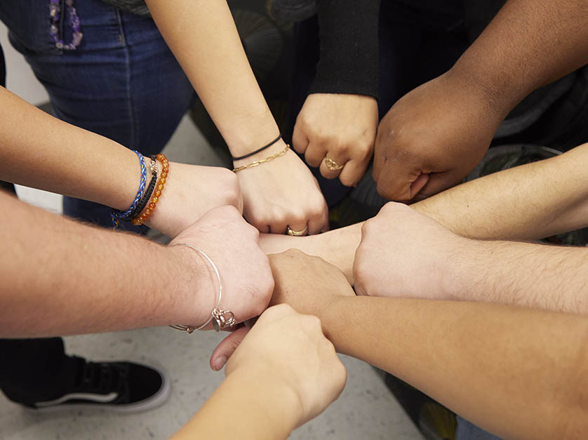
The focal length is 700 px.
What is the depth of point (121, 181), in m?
0.540
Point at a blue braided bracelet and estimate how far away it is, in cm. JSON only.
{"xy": [137, 197], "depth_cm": 54.4}
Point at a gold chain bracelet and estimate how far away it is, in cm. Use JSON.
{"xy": [262, 160], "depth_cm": 61.1}
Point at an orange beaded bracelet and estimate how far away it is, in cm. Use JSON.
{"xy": [155, 193], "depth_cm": 55.0}
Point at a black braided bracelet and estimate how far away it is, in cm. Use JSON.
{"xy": [146, 194], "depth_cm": 54.7}
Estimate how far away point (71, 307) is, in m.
0.406
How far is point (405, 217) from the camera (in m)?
0.568
